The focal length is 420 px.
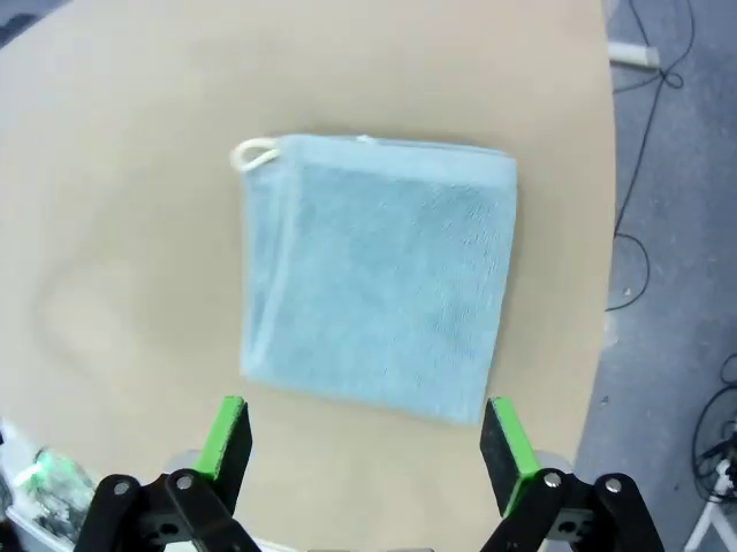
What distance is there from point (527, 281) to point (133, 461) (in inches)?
17.31

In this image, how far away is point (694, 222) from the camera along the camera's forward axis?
946 mm

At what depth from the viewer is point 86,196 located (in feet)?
1.13

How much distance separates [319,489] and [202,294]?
7.63 inches

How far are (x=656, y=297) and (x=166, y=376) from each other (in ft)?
3.99

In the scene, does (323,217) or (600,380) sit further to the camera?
(600,380)

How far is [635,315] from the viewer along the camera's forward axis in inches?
40.80

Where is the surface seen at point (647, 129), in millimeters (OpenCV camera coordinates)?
(790, -446, 942)

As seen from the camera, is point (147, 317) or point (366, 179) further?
point (147, 317)

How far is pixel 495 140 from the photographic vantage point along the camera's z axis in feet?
0.83

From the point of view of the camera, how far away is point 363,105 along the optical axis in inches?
10.64

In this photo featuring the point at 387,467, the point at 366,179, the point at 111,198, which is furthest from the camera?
the point at 111,198

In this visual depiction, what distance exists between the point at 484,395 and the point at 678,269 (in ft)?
3.54

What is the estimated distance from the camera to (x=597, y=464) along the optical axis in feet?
3.70

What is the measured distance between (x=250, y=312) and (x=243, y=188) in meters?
0.09

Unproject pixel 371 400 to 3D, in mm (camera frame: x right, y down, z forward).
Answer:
(1, 78, 276)

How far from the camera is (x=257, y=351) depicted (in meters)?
0.28

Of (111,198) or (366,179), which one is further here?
(111,198)

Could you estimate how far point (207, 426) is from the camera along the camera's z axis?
34.8 cm

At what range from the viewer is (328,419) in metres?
0.32

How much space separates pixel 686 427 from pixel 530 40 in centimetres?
138.2

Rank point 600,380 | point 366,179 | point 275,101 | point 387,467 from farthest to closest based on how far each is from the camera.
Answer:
1. point 600,380
2. point 387,467
3. point 275,101
4. point 366,179

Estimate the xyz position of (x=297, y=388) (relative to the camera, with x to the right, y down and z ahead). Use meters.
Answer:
(-0.057, 0.081, 0.318)
